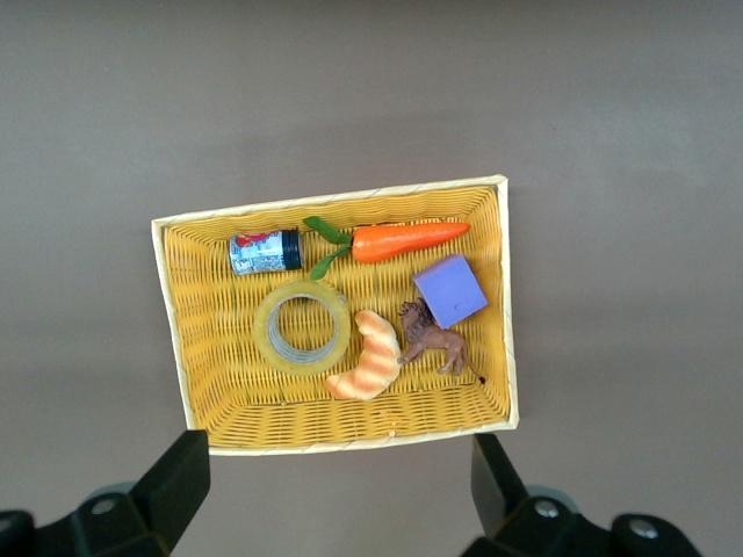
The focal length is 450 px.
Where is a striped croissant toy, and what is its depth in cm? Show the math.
Position in the image: (377, 368)
Edges: (352, 398), (387, 321)
Apparent size = √((387 − 352)² + (398 − 321)²) = 85 px
True size ≈ 10.4 cm
Distance = focal length × true size / apparent size = 450 × 10.4 / 85 = 55.1 cm
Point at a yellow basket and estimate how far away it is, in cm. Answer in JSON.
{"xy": [253, 409], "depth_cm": 58.1}
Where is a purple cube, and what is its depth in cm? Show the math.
Position in the image: (447, 284)
Edges: (436, 264), (466, 317)
Apparent size = √((466 − 436)² + (317 − 264)²) = 61 px
True size ≈ 6.9 cm
Distance = focal length × true size / apparent size = 450 × 6.9 / 61 = 50.9 cm
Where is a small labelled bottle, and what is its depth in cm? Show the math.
Position in the image: (269, 252)
Edges: (230, 256), (301, 248)
Apparent size = √((301 − 230)² + (256 − 248)²) = 71 px
True size ≈ 8.0 cm
Distance = focal length × true size / apparent size = 450 × 8.0 / 71 = 50.7 cm
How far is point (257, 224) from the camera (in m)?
0.518
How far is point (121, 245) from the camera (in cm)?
55.9
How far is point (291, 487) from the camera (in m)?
0.598
